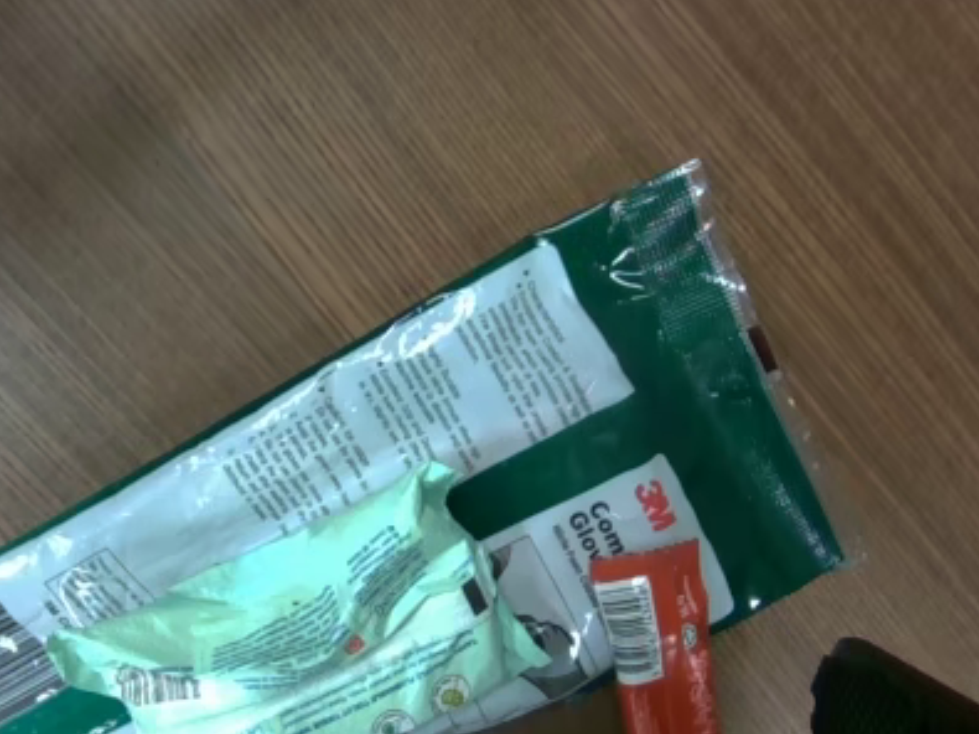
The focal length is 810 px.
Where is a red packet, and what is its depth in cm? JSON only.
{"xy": [650, 591], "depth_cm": 24.1}
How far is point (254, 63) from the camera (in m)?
0.237
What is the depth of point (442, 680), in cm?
22.6
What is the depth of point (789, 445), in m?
0.248
